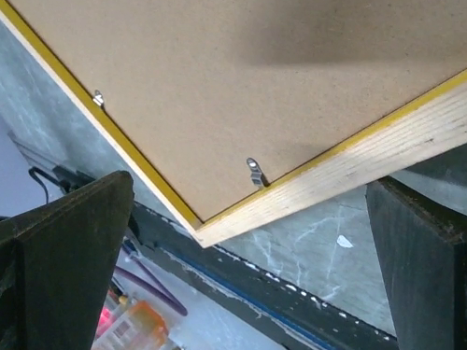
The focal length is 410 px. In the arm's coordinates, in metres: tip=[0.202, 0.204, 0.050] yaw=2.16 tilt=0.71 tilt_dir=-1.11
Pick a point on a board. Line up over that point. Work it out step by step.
Board: at (264, 27)
Where the gripper would land: (304, 129)
Error right in the picture: about -0.021 m
Error up in the picture: about 0.039 m
Picture right, in the arm's axes = (cos(yaw), sin(yaw)) = (cos(2.16), sin(2.16)) = (-0.556, 0.831)
Picture up, in the arm's axes = (-sin(yaw), cos(yaw)) = (-0.831, -0.556)
Move = error right * picture right + error up * picture up = -0.021 * (-0.556, 0.831) + 0.039 * (-0.831, -0.556) = (-0.021, -0.039) m
New position = tip + move = (0.202, 0.204) + (-0.021, -0.039) = (0.181, 0.165) m
Distance to move = sqrt((-0.021)^2 + (-0.039)^2) = 0.044 m
Lined up before moving (within 0.02 m)? 0.044 >= 0.02, so no
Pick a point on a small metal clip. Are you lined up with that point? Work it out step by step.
Small metal clip: at (256, 174)
Where the gripper would land: (304, 129)
Error right in the picture: about -0.026 m
Error up in the picture: about -0.048 m
Picture right, in the arm's axes = (cos(yaw), sin(yaw)) = (cos(2.16), sin(2.16)) = (-0.556, 0.831)
Picture up, in the arm's axes = (-sin(yaw), cos(yaw)) = (-0.831, -0.556)
Move = error right * picture right + error up * picture up = -0.026 * (-0.556, 0.831) + (-0.048) * (-0.831, -0.556) = (0.054, 0.005) m
New position = tip + move = (0.202, 0.204) + (0.054, 0.005) = (0.256, 0.209) m
Distance to move = sqrt(0.054^2 + 0.005^2) = 0.054 m
Lined up (within 0.02 m)? 0.054 >= 0.02, so no
